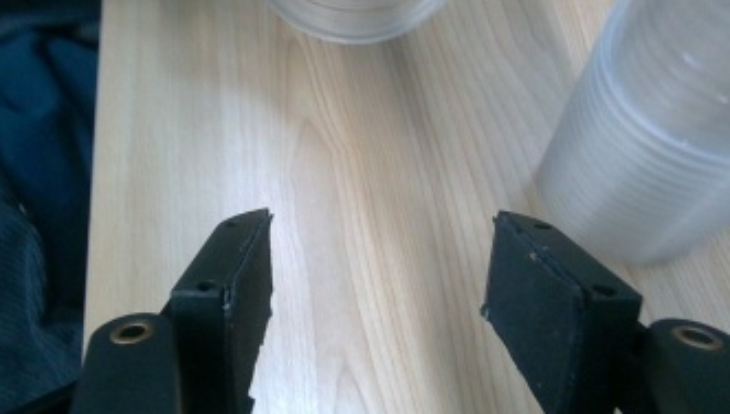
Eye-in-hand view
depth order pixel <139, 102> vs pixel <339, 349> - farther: pixel <139, 102>
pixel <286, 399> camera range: 20.0 centimeters
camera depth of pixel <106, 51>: 29.3 centimeters
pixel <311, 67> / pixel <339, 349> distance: 15.5 centimeters
